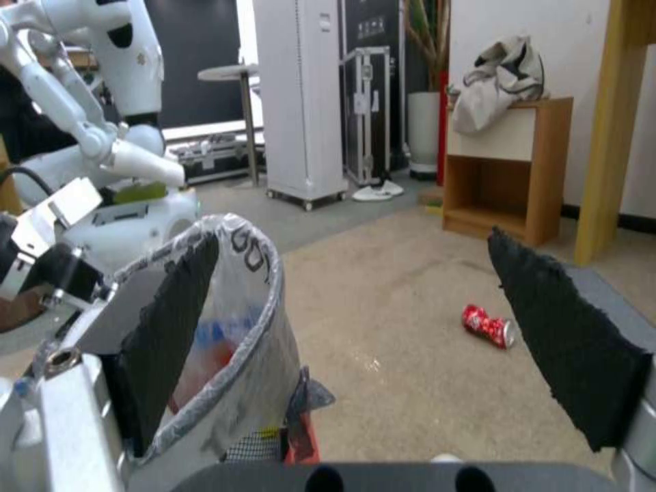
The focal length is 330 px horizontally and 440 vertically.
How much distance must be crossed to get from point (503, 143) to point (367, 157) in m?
1.157

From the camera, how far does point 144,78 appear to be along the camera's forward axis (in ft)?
4.320

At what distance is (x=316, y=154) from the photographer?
6.574ft

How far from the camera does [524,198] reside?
4.994 ft

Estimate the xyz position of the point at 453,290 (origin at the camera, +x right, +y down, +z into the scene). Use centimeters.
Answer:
(41.8, 10.6, 112.1)

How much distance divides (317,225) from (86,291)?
4.944ft

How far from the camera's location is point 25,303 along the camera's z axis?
1159mm

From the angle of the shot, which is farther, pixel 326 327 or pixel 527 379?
pixel 326 327

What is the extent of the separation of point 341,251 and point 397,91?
1555 millimetres

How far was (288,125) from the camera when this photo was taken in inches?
81.44

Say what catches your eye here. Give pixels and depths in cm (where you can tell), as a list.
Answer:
- bin [253,321]
- can [487,326]: 86.1 cm

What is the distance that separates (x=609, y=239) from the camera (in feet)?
4.402

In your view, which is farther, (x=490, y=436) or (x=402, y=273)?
(x=402, y=273)

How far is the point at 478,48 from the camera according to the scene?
5.935 ft

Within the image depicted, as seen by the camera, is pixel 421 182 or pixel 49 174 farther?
pixel 421 182

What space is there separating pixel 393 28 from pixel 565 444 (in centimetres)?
251.1

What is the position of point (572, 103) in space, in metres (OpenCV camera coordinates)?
(0.987, -0.441, 1.345)

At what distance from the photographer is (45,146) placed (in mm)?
2337
